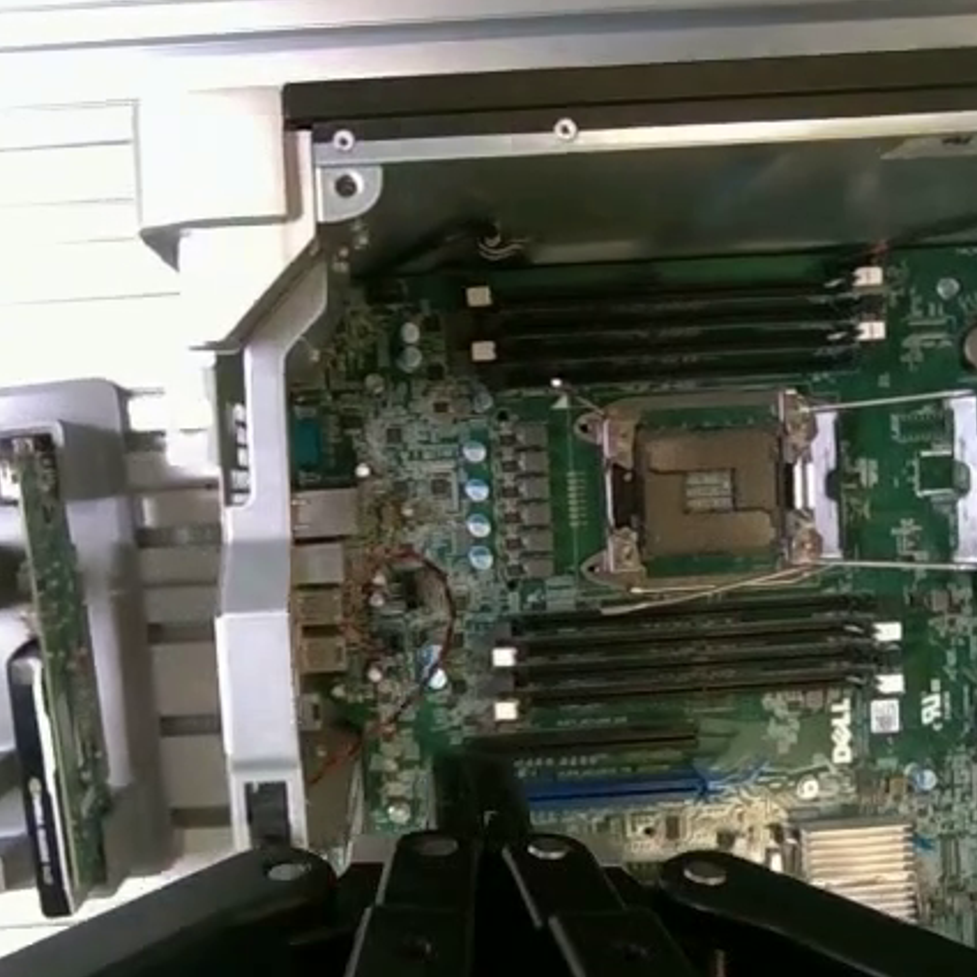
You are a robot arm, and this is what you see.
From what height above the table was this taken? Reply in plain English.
It's 0.373 m up.
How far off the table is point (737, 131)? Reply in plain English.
It's 0.164 m up.
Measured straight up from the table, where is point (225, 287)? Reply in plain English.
Its height is 0.162 m.
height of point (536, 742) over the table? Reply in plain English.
Its height is 0.017 m.
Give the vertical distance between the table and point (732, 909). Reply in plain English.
Its height is 0.278 m.
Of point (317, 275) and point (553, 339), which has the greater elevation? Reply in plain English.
It's point (317, 275).
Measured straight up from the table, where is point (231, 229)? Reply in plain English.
It's 0.163 m up.
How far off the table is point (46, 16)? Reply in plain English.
Its height is 0.000 m.
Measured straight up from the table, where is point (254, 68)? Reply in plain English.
Its height is 0.000 m.
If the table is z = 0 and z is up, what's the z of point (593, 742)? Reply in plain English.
It's 0.016 m up.
